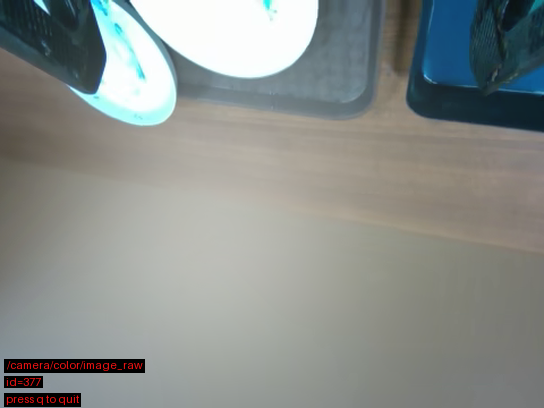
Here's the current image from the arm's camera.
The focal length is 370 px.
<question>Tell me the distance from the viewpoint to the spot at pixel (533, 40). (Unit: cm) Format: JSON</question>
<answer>{"result_cm": 7.0}</answer>
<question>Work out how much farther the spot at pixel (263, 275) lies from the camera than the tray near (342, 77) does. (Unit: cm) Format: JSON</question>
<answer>{"result_cm": 24.5}</answer>
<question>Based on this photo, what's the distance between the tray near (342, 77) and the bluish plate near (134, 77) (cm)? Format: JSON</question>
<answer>{"result_cm": 25.9}</answer>
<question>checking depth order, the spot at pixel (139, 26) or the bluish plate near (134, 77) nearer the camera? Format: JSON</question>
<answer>{"result": "spot at pixel (139, 26)"}</answer>
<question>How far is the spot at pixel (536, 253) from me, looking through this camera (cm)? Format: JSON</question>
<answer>{"result_cm": 53.3}</answer>
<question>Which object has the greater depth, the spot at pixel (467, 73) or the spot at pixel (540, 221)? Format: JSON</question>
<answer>{"result": "spot at pixel (540, 221)"}</answer>
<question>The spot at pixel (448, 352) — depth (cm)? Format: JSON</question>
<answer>{"result_cm": 49.3}</answer>
